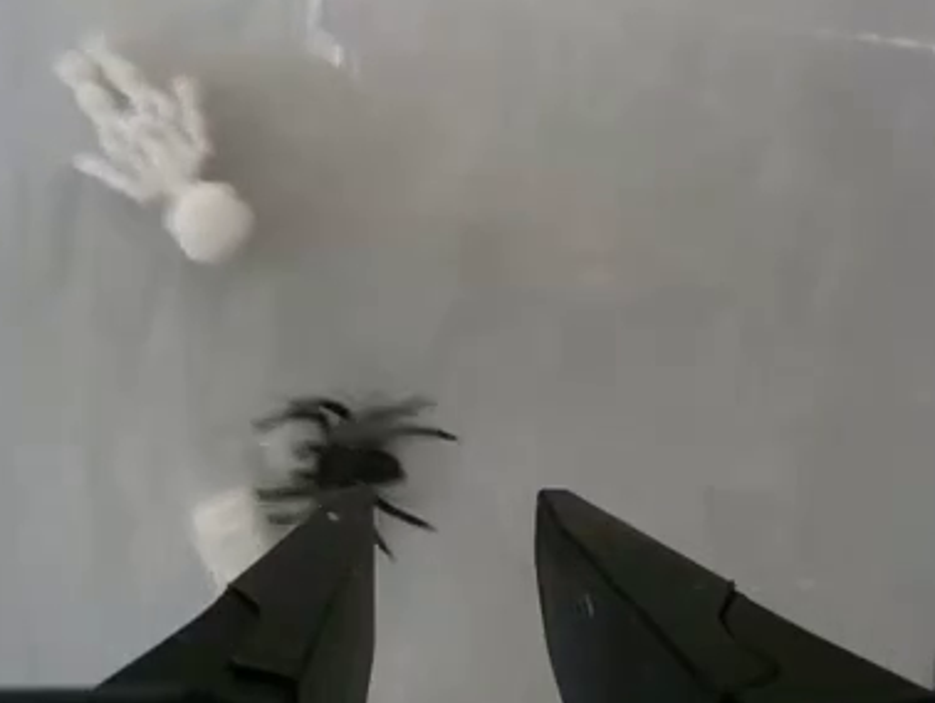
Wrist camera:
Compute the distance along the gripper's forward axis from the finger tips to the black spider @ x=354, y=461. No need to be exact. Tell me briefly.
The approach-axis offset between the TCP and the black spider @ x=354, y=461 is 0.03 metres.

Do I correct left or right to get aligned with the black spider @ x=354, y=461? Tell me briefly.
The side of the gripper that the black spider @ x=354, y=461 is on is the left.

